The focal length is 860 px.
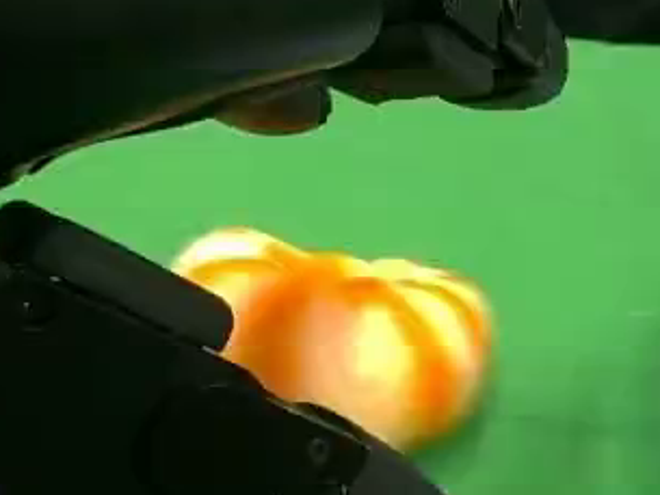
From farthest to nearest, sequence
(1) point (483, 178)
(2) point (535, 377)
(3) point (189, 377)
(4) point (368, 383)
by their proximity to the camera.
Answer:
(1) point (483, 178) > (2) point (535, 377) > (4) point (368, 383) > (3) point (189, 377)

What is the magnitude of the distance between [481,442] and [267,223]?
146mm

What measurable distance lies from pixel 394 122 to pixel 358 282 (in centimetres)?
21.3

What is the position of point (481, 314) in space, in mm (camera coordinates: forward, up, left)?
(261, -21, -47)

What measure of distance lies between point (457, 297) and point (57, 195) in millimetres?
206

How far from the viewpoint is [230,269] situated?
9.36 inches

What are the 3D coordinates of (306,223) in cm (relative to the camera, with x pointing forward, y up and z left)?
(35.9, 1.0, 0.9)

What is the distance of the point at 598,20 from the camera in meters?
0.834

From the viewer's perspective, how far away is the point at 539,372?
277mm

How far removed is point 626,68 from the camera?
1.606 ft

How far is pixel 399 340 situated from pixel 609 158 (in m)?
0.214

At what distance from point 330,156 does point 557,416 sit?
0.619 feet

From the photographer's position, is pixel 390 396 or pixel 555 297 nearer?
pixel 390 396

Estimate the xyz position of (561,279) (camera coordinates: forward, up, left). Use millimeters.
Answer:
(319, -12, -88)

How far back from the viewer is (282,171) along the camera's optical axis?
39.6 centimetres

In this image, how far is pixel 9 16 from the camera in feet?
0.206

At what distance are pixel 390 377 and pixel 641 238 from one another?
0.543 feet

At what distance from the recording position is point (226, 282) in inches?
9.16

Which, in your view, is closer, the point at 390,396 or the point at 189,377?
the point at 189,377

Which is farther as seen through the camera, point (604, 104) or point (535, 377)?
point (604, 104)

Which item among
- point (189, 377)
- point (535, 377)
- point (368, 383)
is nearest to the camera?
point (189, 377)

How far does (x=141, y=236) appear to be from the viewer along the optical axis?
13.98 inches

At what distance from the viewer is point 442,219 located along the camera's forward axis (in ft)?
1.173
